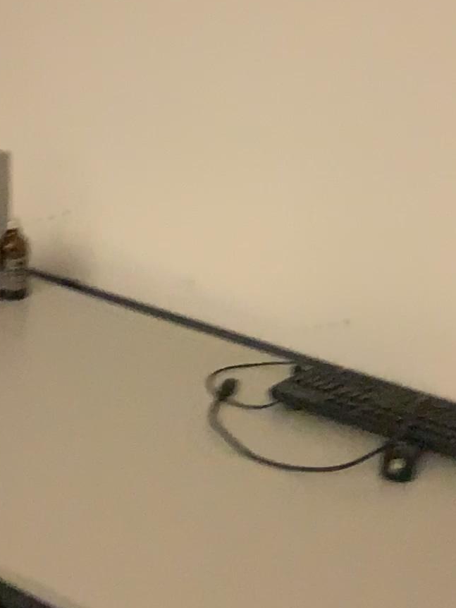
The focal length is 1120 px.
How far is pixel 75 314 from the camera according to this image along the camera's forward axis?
2273 millimetres

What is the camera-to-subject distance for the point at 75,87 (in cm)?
237

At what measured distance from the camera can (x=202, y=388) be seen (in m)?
1.95

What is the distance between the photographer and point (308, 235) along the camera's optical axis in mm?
2126

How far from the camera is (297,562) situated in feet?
4.79

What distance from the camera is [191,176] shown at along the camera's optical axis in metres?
2.26

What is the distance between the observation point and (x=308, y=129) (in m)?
2.07

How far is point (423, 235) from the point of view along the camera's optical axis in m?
1.98

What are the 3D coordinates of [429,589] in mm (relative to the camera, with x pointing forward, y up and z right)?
(1413, -353, 251)

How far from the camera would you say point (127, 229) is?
2390 millimetres
